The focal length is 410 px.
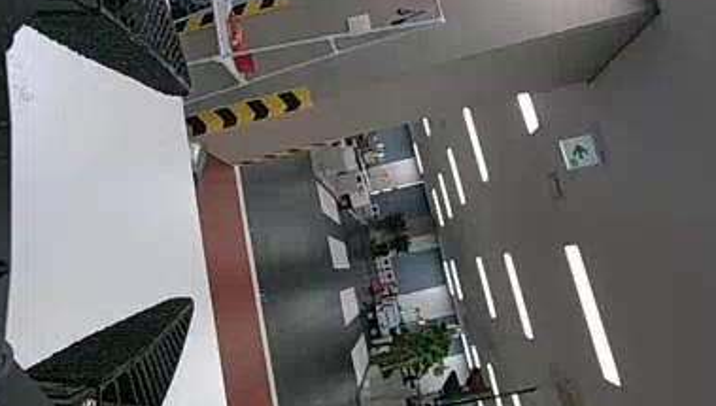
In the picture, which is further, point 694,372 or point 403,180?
point 403,180

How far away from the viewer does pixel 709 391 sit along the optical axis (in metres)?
2.458

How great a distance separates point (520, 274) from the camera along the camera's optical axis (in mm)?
5803

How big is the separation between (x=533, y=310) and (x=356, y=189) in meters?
4.423

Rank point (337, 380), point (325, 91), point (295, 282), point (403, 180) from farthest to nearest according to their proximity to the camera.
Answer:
1. point (403, 180)
2. point (337, 380)
3. point (295, 282)
4. point (325, 91)

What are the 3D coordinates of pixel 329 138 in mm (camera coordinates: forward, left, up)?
(2941, 205, 462)

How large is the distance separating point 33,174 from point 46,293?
0.104 m

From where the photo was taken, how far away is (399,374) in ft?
28.145

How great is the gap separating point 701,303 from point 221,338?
274.6cm

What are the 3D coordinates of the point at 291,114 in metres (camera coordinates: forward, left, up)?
(2.410, 0.391, 0.525)

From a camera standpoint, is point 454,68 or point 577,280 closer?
point 454,68

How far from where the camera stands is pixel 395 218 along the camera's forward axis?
9.878 m

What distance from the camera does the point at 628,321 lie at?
3.195 meters

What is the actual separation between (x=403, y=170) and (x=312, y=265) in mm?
4971

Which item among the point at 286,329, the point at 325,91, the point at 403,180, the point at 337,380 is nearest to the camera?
the point at 325,91

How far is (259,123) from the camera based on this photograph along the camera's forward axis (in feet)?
8.050

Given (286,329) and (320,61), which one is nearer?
(320,61)

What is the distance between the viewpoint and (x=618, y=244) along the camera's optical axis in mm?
3055

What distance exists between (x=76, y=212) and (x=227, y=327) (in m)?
2.264

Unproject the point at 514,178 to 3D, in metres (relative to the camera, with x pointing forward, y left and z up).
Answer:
(5.085, -1.939, 0.306)

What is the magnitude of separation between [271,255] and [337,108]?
167.7 centimetres

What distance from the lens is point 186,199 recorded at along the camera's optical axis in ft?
1.972

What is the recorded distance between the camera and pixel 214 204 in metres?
2.688
